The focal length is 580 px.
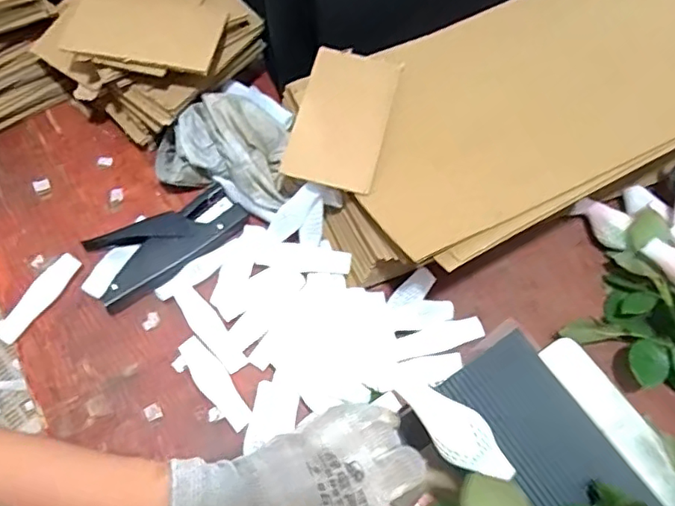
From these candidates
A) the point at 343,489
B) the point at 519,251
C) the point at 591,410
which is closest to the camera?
the point at 343,489

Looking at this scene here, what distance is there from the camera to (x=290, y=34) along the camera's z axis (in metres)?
0.59

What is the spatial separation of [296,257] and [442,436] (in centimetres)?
26.9

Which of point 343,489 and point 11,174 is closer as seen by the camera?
point 343,489

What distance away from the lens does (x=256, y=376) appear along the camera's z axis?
52.0 centimetres

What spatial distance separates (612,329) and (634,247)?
0.08 m

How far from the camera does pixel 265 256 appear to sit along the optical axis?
0.55 meters

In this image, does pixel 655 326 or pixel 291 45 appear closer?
pixel 655 326

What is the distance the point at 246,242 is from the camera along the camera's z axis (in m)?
0.56

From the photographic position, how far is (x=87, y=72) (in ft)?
1.84

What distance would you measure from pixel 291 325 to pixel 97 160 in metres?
0.28

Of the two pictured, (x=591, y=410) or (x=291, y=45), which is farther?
(x=291, y=45)

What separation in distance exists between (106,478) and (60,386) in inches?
10.28

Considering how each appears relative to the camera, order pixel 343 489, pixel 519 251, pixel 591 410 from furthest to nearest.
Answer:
1. pixel 519 251
2. pixel 591 410
3. pixel 343 489

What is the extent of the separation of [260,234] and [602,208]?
340 millimetres

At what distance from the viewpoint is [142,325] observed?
535 millimetres

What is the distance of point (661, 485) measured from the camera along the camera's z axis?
0.49 meters

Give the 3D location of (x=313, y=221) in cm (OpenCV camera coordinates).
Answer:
(-2.2, -3.0, 54.5)

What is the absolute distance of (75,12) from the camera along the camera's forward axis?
1.971ft

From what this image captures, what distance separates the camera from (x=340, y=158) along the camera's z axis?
508mm

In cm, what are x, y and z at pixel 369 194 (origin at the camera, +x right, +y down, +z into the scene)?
(2.8, -5.0, 49.9)

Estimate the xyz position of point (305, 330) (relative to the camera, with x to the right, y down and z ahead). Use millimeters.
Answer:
(-30, 71, 530)

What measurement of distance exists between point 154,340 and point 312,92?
270 millimetres
